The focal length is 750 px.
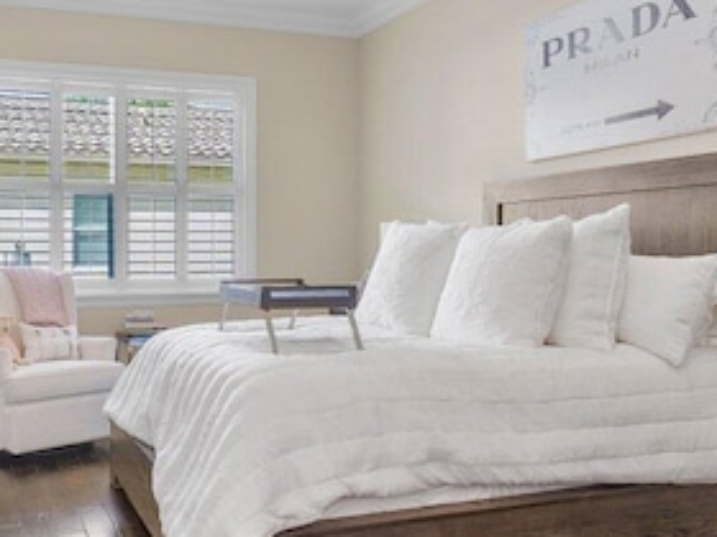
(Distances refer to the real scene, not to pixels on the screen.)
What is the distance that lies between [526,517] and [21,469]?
233 cm

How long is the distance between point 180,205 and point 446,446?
3290 mm

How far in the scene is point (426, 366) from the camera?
212 centimetres

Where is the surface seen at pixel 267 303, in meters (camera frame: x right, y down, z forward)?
(-0.29, 0.11, 2.29)

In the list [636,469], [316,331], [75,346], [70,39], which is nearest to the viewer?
[636,469]

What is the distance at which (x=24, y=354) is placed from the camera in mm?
3666

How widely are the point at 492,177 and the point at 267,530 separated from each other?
2.75 metres

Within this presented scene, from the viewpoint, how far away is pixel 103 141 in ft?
15.1

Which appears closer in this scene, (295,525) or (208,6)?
(295,525)

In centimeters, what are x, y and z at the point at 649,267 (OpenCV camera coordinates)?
(94, 0, 275)

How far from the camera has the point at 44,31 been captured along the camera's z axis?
14.4ft

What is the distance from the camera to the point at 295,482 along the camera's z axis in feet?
5.85

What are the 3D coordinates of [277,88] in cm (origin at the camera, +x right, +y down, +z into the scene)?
(-58, -123, 515)

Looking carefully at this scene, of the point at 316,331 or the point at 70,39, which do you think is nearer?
the point at 316,331

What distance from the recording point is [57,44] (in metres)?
4.41

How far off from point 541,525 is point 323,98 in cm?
375

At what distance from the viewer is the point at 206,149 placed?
16.2 feet

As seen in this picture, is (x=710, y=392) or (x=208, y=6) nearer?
(x=710, y=392)

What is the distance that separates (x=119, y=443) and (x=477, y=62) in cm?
273

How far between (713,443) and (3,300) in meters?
3.28

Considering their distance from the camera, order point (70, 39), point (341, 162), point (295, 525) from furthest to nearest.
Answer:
point (341, 162)
point (70, 39)
point (295, 525)

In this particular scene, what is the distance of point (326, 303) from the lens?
238cm

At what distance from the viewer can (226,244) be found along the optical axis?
5.03 m
